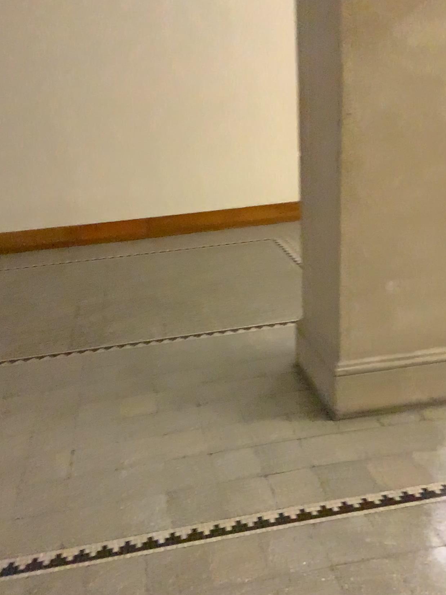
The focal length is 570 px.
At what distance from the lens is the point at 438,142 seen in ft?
7.65

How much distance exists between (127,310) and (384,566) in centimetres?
273

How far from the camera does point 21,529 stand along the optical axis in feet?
7.05

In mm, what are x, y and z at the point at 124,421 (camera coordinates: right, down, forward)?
(-480, 602, 2797)

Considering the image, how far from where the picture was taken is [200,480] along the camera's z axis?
2.34 metres

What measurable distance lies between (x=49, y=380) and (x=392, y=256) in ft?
6.53

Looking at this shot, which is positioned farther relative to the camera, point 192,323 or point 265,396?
point 192,323

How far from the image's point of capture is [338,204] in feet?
7.79

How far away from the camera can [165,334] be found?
374cm

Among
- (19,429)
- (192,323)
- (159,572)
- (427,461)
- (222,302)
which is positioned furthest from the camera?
(222,302)

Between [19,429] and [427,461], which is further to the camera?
[19,429]

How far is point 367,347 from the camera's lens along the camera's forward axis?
263cm

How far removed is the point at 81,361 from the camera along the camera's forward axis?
3448 mm

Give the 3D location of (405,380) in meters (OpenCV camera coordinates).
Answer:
(0.85, 0.39, 2.68)

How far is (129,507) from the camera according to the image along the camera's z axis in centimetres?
222

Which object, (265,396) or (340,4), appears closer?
(340,4)

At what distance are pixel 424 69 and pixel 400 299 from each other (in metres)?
0.96

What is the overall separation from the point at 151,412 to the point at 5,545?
946 mm

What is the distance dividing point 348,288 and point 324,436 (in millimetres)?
669

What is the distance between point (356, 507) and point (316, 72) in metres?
1.71

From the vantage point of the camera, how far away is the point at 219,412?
2.81 m

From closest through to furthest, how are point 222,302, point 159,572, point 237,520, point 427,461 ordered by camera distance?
point 159,572 → point 237,520 → point 427,461 → point 222,302

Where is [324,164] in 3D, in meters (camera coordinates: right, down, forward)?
(0.43, -0.56, 2.42)
